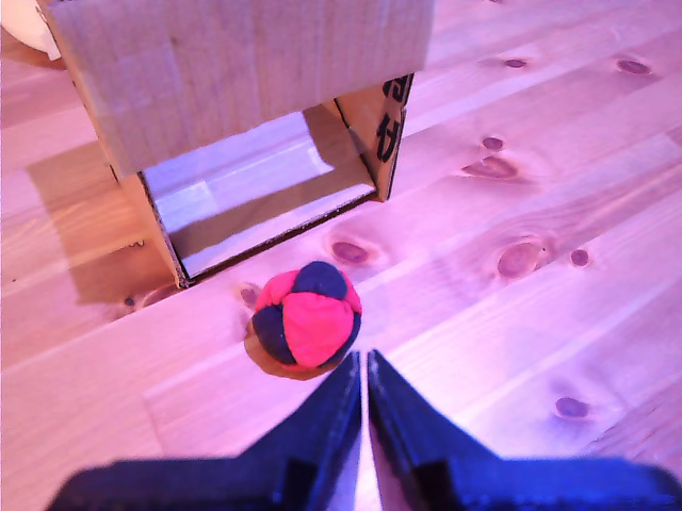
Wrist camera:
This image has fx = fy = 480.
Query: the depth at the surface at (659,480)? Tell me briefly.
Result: The camera depth at the surface at (659,480) is 5.4 centimetres.
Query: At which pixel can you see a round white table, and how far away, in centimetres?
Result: I can't find the round white table in this picture.
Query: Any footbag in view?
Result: yes
